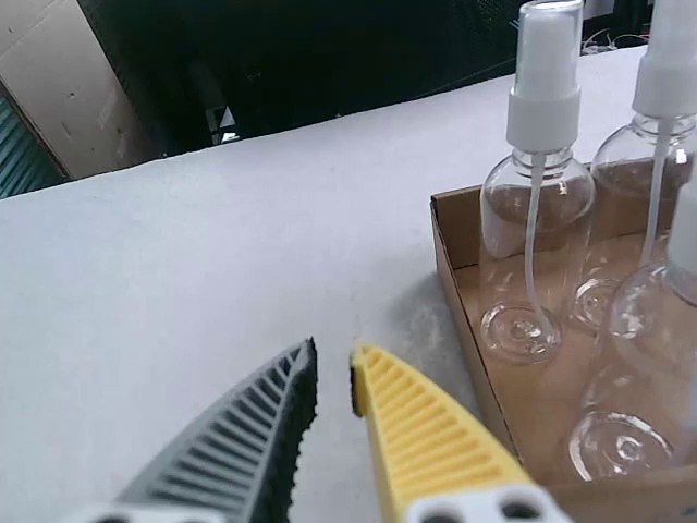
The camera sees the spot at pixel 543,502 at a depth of 7.6 centimetres.
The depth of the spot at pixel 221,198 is 48.4 centimetres.
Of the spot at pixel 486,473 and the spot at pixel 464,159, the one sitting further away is the spot at pixel 464,159.
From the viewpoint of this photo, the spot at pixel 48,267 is 45.2 centimetres away.
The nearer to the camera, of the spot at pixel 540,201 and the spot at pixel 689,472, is the spot at pixel 689,472.
